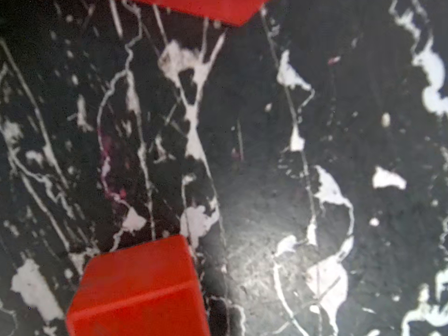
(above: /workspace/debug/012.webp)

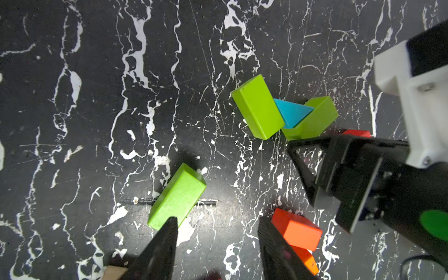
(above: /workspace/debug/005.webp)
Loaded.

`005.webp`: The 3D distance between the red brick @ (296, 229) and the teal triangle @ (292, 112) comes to 5.3 inches.
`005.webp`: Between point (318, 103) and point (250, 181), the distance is 4.8 inches.
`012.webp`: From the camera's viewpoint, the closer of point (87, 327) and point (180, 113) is point (87, 327).
